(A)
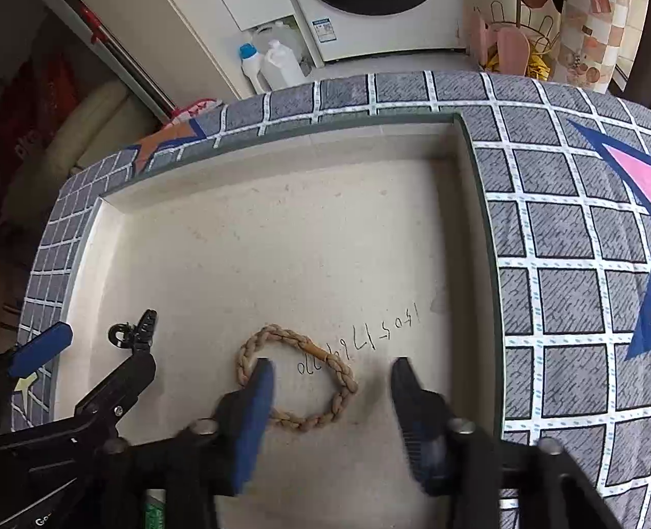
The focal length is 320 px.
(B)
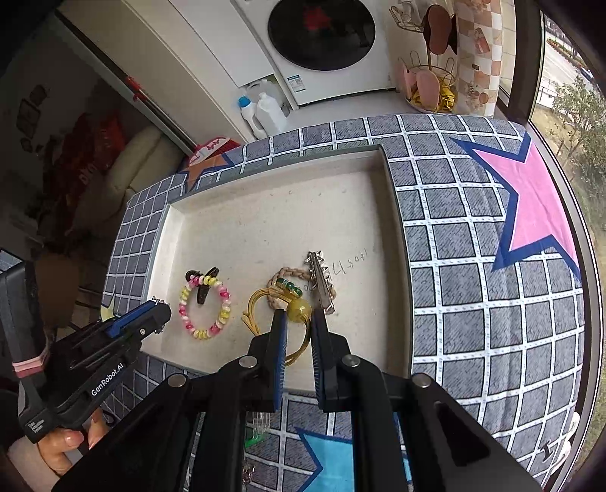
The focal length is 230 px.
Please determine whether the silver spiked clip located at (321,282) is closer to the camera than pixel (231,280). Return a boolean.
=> True
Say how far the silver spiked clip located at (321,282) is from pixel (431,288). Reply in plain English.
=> Going straight from the silver spiked clip located at (321,282) to pixel (431,288) covers 0.094 m.
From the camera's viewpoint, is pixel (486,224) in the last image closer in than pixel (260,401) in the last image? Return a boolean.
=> False
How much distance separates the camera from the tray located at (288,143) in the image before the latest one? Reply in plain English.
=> From the lens, the tray located at (288,143) in the image before the latest one is about 0.177 m away.
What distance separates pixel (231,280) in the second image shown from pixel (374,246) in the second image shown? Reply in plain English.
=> From pixel (231,280) in the second image shown to pixel (374,246) in the second image shown it is 0.147 m.
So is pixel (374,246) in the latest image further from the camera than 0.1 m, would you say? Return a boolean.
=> True
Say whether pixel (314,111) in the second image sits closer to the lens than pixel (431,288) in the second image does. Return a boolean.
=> False
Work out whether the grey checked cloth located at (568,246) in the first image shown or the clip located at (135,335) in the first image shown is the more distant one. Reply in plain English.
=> Of the grey checked cloth located at (568,246) in the first image shown and the clip located at (135,335) in the first image shown, the one sitting further away is the clip.
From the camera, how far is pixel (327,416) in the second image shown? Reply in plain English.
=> The z-distance from the camera to pixel (327,416) in the second image shown is 0.163 m.
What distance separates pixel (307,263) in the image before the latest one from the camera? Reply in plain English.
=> Relative to the camera, pixel (307,263) in the image before the latest one sits at a depth of 0.169 m.
